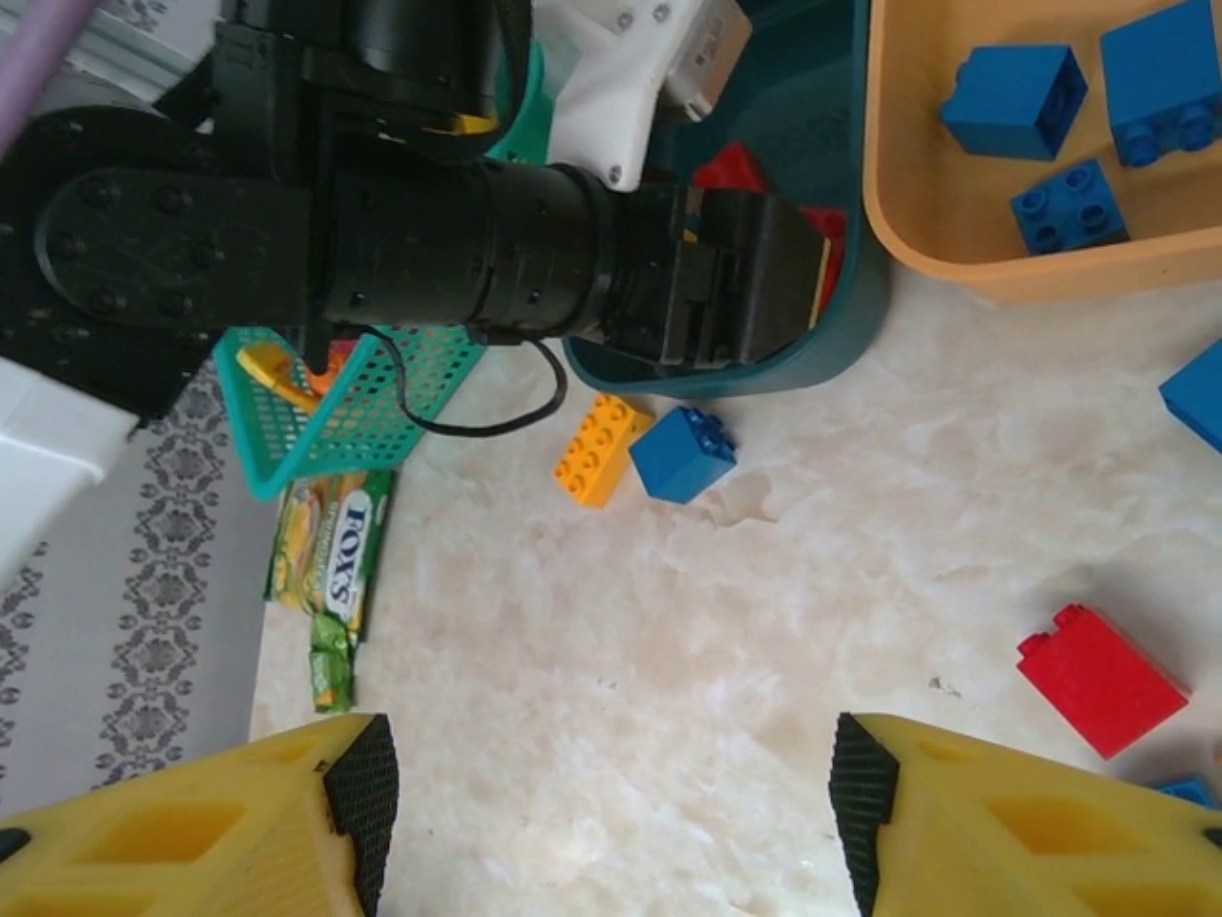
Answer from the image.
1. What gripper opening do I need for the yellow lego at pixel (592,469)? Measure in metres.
0.034 m
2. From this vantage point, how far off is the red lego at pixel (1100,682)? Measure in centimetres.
24.6 cm
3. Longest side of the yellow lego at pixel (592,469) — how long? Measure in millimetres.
61 mm
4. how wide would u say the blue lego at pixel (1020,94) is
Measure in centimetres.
5.2 cm
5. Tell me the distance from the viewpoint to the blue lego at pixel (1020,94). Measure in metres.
0.292 m
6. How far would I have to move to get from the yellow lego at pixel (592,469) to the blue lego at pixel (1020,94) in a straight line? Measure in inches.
10.4 in
